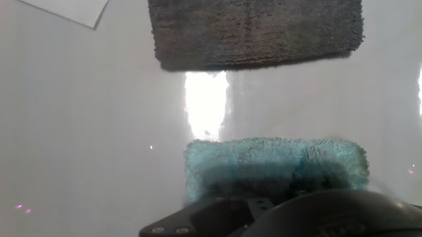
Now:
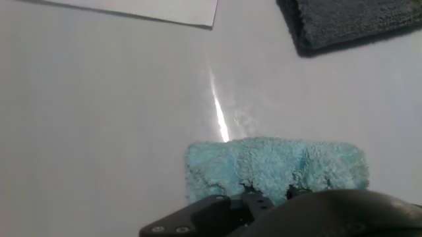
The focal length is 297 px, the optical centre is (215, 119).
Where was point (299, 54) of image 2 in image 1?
[161, 68]
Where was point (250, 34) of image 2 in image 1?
[125, 41]
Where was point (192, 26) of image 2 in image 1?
[78, 23]
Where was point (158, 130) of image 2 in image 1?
[32, 105]
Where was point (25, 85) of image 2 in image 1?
out of view
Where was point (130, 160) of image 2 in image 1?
[5, 124]
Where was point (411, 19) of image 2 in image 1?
[244, 60]
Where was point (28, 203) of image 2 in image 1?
out of view
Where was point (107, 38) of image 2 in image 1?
[7, 20]
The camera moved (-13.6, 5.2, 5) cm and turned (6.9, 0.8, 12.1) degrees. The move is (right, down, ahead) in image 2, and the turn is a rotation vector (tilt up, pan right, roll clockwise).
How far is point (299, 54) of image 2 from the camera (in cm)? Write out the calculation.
In image 1: (161, 68)
Lens distortion: small
Corrected for the turn = (161, 68) rotated by (-6.9, -0.8, -12.1) degrees = (152, 117)
Disparity in x = 152 − 299 = -147 px
Pixels from centre = 152 − 215 = -63 px
Depth = (focal length × move right − pixels from centre × move ahead) ÷ disparity = (297 × (-13.6) − (-63) × 5) ÷ (-147) = (-4039.2 − (-315)) ÷ (-147) = -3724.2 ÷ (-147) = 25.3 cm
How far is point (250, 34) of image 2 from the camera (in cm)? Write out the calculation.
In image 1: (125, 41)
Lens distortion: small
Corrected for the turn = (125, 41) rotated by (-6.9, -0.8, -12.1) degrees = (112, 98)
Disparity in x = 112 − 250 = -138 px
Pixels from centre = 112 − 215 = -103 px
Depth = (focal length × move right − pixels from centre × move ahead) ÷ disparity = (297 × (-13.6) − (-103) × 5) ÷ (-138) = (-4039.2 − (-515)) ÷ (-138) = -3524.2 ÷ (-138) = 25.5 cm
